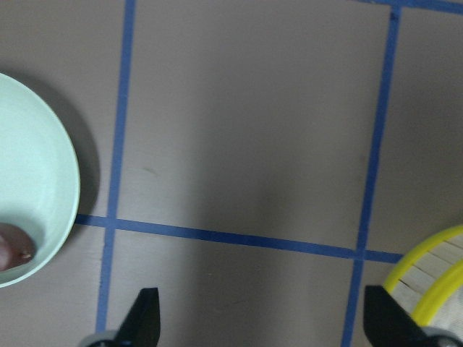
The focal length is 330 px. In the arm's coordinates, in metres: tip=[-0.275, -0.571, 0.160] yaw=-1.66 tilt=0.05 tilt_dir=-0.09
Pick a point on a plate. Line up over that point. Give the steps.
Plate: at (39, 168)
Spot straight below the gripper: (246, 224)
Offset right in the picture ~ -0.196 m
Offset up in the picture ~ 0.057 m
Picture right, in the arm's axes = (cos(yaw), sin(yaw)) = (cos(-1.66), sin(-1.66)) = (-0.089, -0.996)
Picture up, in the arm's axes = (-sin(yaw), cos(yaw)) = (0.996, -0.089)
Move = offset right * picture right + offset up * picture up = -0.196 * (-0.089, -0.996) + 0.057 * (0.996, -0.089) = (0.074, 0.190) m
Goal = tip + move = (-0.275, -0.571) + (0.074, 0.190) = (-0.201, -0.381) m
Length of the move = sqrt(0.074**2 + 0.190**2) = 0.204 m
Lined up to begin with (within 0.02 m)? 0.204 >= 0.02, so no
